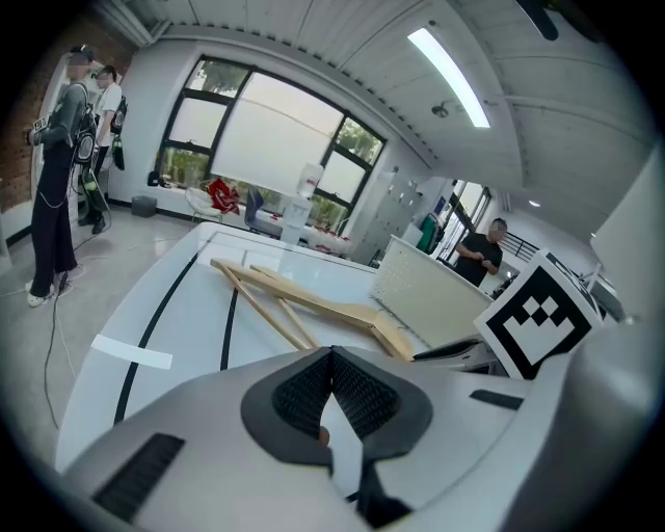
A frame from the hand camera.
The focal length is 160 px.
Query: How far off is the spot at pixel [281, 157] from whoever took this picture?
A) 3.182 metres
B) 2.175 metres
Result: B) 2.175 metres
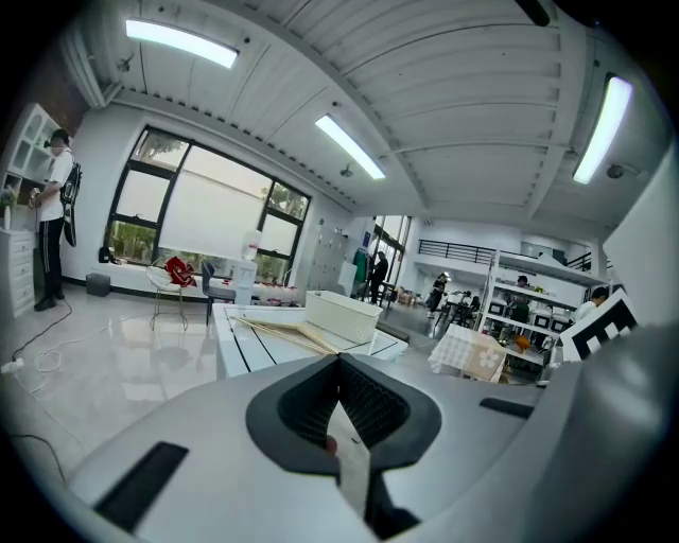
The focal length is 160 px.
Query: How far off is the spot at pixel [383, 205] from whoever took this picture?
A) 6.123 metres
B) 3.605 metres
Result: B) 3.605 metres
